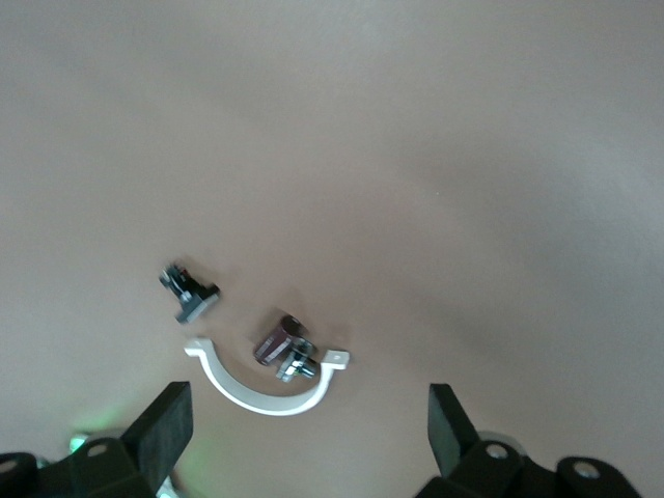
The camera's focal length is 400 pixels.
Estimate how far the white C-shaped clamp sits to the left or right of the gripper tips. No need to be exact.
4 in to the left
With 17 in more along my pointing direction, would I still be short of the white C-shaped clamp? Reply YES or NO.
NO
